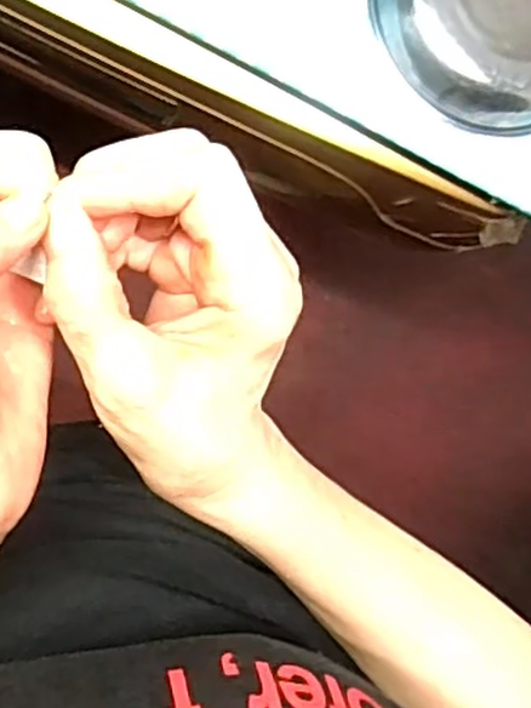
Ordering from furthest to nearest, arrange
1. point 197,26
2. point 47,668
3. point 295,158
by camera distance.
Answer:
point 295,158
point 197,26
point 47,668

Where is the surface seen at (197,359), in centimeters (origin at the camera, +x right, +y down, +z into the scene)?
(-2.1, 0.1, 23.4)

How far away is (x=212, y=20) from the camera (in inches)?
21.57

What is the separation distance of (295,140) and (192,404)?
415 millimetres

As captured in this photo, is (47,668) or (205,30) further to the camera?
(205,30)

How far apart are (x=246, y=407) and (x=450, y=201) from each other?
0.419 m

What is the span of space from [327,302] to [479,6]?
0.835 m

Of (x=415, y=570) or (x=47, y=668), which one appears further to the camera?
(x=415, y=570)

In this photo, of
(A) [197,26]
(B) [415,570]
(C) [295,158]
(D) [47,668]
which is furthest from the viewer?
(C) [295,158]

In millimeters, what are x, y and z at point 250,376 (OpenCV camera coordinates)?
(-6, 6, 243)

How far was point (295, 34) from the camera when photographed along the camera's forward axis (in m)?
0.562

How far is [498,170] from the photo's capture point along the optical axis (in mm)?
604

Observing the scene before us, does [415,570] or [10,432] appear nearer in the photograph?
[10,432]

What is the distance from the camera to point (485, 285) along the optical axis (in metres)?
1.460

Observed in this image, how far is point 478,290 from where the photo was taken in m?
1.458

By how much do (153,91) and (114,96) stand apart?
0.125ft

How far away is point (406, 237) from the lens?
2.220 feet

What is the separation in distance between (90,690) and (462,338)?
1.328m

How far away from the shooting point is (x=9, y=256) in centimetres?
20.5

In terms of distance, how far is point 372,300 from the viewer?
141.3 cm

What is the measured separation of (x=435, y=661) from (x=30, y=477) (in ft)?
0.602

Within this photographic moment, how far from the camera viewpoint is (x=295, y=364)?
1394mm

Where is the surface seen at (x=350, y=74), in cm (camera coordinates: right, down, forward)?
(5.8, -19.8, 57.1)
